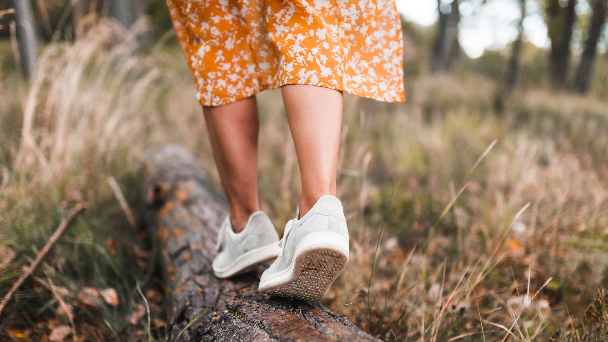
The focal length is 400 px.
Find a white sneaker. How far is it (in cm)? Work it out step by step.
Location: (309, 253)
Edges: (284, 295), (340, 202)
Size in pixels = sqrt((340 - 284)**2 + (295 - 202)**2) = 109 px
Real size ~ 19.0 cm
Distance = focal length * real size / size in pixels = 400 * 19.0 / 109 = 69.7 cm
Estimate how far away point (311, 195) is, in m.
0.737
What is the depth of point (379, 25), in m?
0.844
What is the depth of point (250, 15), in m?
0.814
